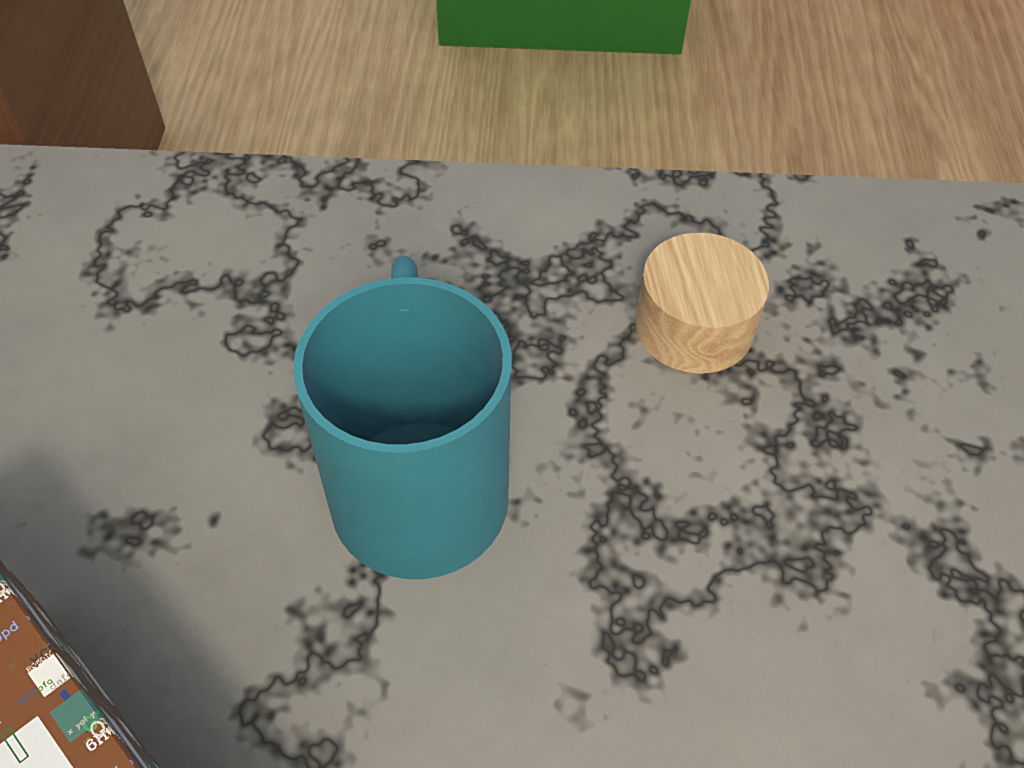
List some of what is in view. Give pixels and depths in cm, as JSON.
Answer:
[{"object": "mug", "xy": [409, 392], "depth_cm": 43.0}]

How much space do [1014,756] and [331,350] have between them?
288 mm

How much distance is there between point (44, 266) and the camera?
504 mm

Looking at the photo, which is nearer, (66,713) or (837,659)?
(66,713)

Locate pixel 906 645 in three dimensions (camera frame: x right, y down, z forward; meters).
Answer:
(0.152, 0.101, 0.399)

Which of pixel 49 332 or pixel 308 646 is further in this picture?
pixel 49 332

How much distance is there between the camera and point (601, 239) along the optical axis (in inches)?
20.46

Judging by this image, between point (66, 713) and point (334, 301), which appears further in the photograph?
point (334, 301)

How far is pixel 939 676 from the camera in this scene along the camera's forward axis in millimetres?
392

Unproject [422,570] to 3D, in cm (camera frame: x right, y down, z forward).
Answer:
(-3.5, 7.3, 40.6)

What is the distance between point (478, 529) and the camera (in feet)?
1.309

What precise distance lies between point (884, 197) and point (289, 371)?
0.316 m

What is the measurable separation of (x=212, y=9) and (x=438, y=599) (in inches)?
64.12

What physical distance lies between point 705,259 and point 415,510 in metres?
0.188

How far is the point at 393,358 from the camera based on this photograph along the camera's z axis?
1.344ft

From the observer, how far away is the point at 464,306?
375 millimetres

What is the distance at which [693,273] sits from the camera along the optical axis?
0.463 meters

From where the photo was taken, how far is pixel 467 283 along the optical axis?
0.502 meters
